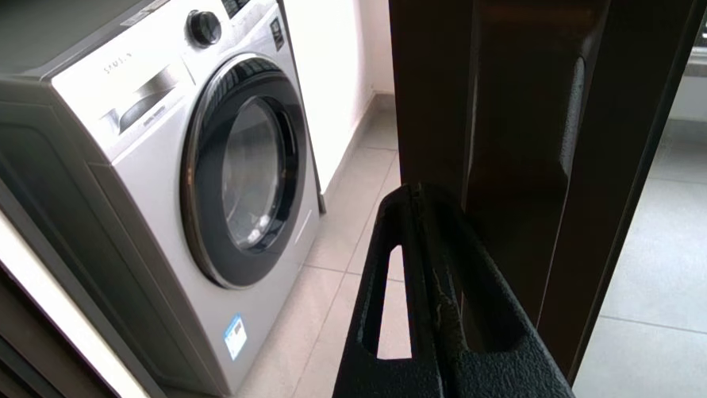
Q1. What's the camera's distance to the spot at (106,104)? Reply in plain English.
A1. Estimated at 78.4cm.

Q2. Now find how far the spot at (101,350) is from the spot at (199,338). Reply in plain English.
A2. roughly 30.4cm

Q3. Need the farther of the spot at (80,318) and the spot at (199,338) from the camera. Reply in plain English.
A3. I think the spot at (199,338).

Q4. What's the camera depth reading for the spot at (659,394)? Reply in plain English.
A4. Looks like 119.5cm.

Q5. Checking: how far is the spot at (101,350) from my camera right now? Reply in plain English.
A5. Looks like 79.4cm.

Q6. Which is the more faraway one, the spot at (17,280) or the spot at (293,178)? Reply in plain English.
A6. The spot at (293,178) sits farther back.

